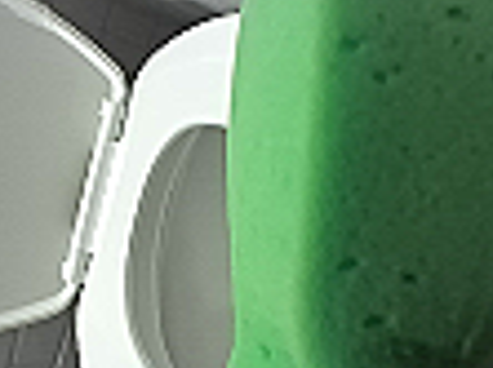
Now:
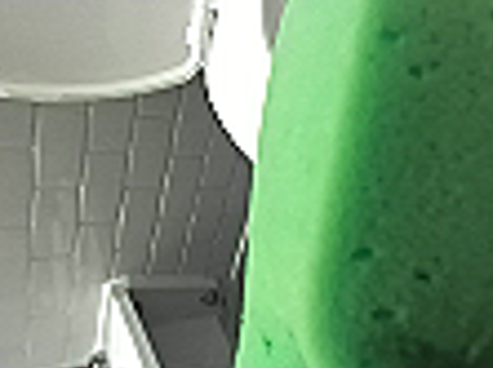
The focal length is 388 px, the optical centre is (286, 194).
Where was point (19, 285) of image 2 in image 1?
out of view
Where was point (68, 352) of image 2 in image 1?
out of view
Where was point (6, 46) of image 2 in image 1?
out of view
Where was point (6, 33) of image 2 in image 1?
out of view
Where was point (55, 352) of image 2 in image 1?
out of view
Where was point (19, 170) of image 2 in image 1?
out of view
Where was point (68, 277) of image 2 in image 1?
out of view
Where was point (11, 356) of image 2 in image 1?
out of view
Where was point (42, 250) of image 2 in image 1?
out of view
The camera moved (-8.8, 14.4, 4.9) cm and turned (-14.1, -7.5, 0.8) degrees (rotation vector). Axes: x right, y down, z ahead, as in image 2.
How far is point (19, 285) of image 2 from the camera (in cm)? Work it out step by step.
In image 1: out of view, so can't triangulate
Depth by eye ≈ 75.3 cm
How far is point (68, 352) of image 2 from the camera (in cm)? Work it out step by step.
In image 1: out of view, so can't triangulate
Depth by eye ≈ 87.6 cm
